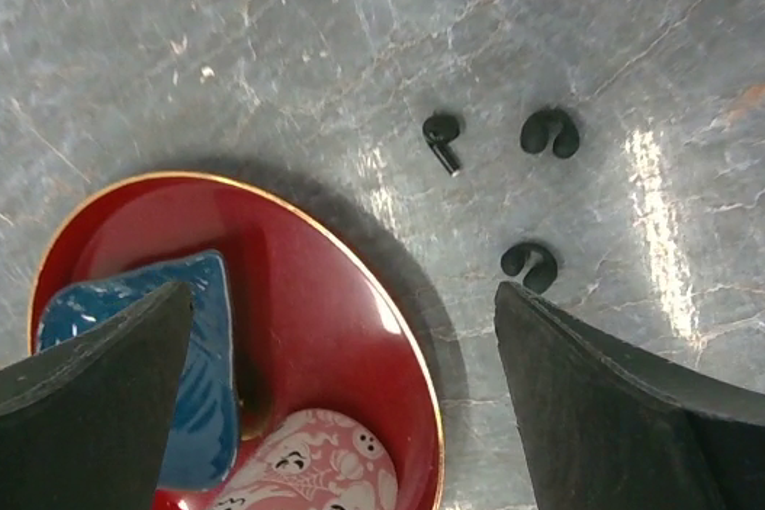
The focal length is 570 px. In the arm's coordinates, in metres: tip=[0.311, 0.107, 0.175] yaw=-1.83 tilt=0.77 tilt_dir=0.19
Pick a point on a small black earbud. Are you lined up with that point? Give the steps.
Small black earbud: at (550, 121)
Spot straight below the gripper: (463, 199)
Offset right in the image ≈ 0.041 m
Offset up in the image ≈ 0.041 m
Image right, in the arm's axes = (cos(yaw), sin(yaw)) = (cos(-1.83), sin(-1.83)) = (-0.256, -0.967)
Image up, in the arm's axes = (-sin(yaw), cos(yaw)) = (0.967, -0.256)
Move = offset right × image right + offset up × image up = 0.041 × (-0.256, -0.967) + 0.041 × (0.967, -0.256) = (0.029, -0.050) m
New position = tip + move = (0.311, 0.107) + (0.029, -0.050) = (0.340, 0.057) m
Length of the move = √(0.029² + (-0.050)²) = 0.058 m
Lined up (within 0.02 m)? 0.058 ≥ 0.02, so no
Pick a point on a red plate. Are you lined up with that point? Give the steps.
Red plate: at (325, 336)
Spot straight below the gripper: (463, 199)
Offset right in the image ≈ -0.079 m
Offset up in the image ≈ -0.086 m
Image right, in the arm's axes = (cos(yaw), sin(yaw)) = (cos(-1.83), sin(-1.83)) = (-0.256, -0.967)
Image up, in the arm's axes = (-sin(yaw), cos(yaw)) = (0.967, -0.256)
Move = offset right × image right + offset up × image up = -0.079 × (-0.256, -0.967) + (-0.086) × (0.967, -0.256) = (-0.063, 0.098) m
New position = tip + move = (0.311, 0.107) + (-0.063, 0.098) = (0.248, 0.205) m
Length of the move = √((-0.063)² + 0.098²) = 0.117 m
Lined up (within 0.02 m)? 0.117 ≥ 0.02, so no
